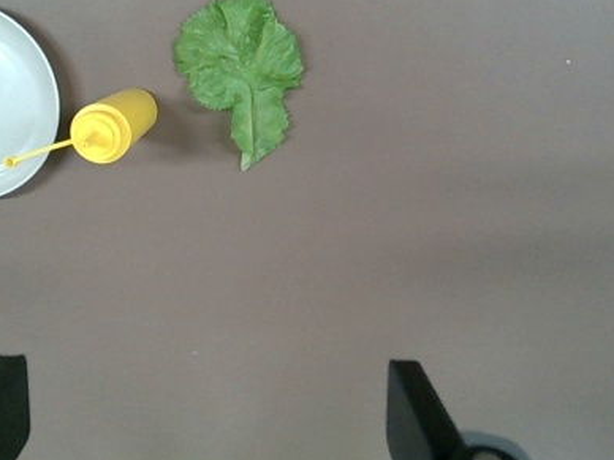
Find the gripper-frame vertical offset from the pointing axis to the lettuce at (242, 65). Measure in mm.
Up by 92 mm
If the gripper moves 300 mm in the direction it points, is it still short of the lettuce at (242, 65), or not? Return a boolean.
True
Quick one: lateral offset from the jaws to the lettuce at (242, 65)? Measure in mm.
Right by 4 mm
